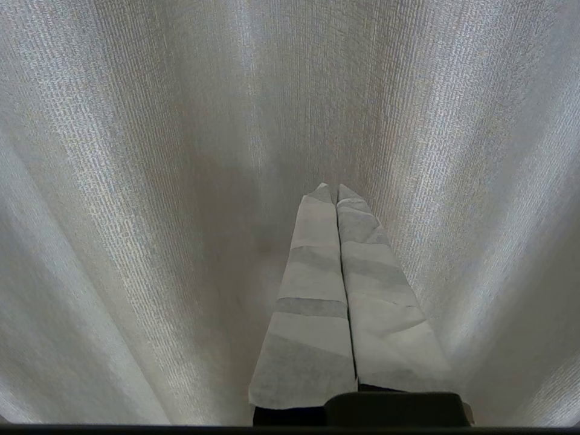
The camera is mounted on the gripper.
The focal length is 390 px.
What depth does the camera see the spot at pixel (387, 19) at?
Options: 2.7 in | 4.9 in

4.9 in

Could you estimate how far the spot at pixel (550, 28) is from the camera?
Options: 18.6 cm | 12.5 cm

12.5 cm

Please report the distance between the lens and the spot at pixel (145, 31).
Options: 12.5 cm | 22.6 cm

12.5 cm

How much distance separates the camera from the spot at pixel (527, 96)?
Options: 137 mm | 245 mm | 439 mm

137 mm

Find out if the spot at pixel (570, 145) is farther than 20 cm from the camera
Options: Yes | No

No

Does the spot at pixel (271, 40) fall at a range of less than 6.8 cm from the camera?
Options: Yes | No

No

